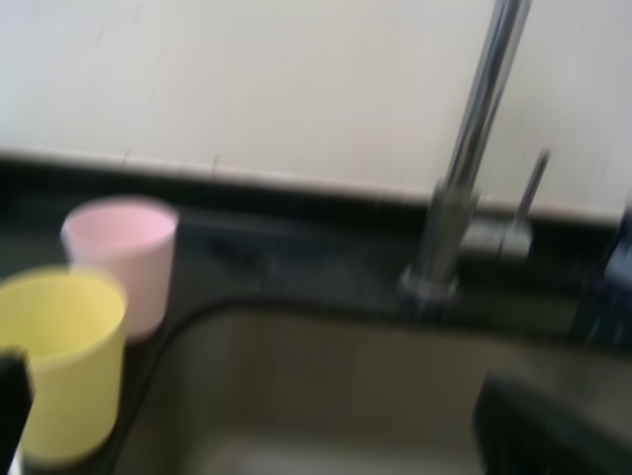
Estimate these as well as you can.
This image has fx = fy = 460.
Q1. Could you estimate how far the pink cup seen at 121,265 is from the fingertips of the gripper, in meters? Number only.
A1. 0.217

